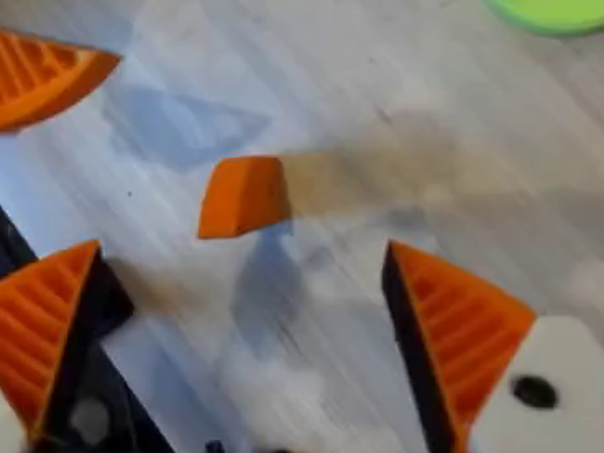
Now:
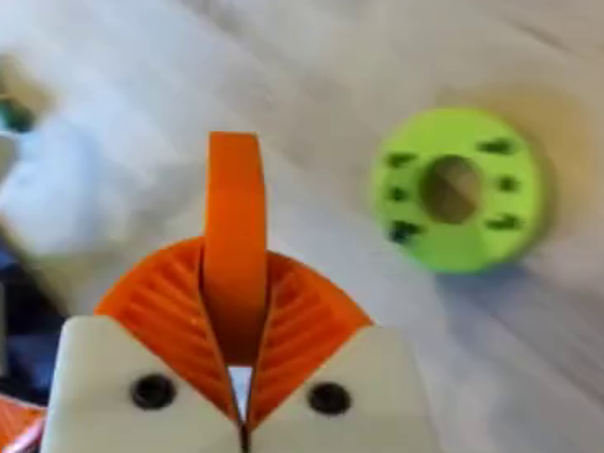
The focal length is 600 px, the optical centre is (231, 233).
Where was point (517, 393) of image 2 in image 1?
[570, 172]
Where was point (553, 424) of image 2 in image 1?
[598, 205]
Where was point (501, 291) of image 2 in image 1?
[585, 63]
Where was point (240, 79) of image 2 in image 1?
out of view
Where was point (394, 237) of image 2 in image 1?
out of view
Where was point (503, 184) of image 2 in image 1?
out of view
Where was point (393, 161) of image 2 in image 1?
out of view
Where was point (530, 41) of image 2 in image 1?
out of view
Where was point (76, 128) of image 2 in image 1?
out of view
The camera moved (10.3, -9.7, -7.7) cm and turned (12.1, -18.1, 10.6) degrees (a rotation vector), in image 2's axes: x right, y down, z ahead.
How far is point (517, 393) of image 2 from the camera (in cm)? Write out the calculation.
In image 1: (570, 172)
Lens distortion: small
Corrected for the turn = (570, 172) rotated by (-12.1, 18.1, -10.6) degrees = (868, 201)
Disparity in x = 868 - 517 = 351 px
Pixels from centre = 868 - 231 = 637 px
Depth = (focal length * move right - pixels from centre * move ahead) / disparity = (600 * 10.3 - 637 * (-7.7)) / 351 = (6180 - (-4904.9)) / 351 = 11084.9 / 351 = 31.6 cm
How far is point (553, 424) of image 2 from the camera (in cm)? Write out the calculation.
In image 1: (598, 205)
Lens distortion: small
Corrected for the turn = (598, 205) rotated by (-12.1, 18.1, -10.6) degrees = (930, 234)
Disparity in x = 930 - 553 = 377 px
Pixels from centre = 930 - 231 = 699 px
Depth = (focal length * move right - pixels from centre * move ahead) / disparity = (600 * 10.3 - 699 * (-7.7)) / 377 = (6180 - (-5382.3)) / 377 = 11562.3 / 377 = 30.7 cm
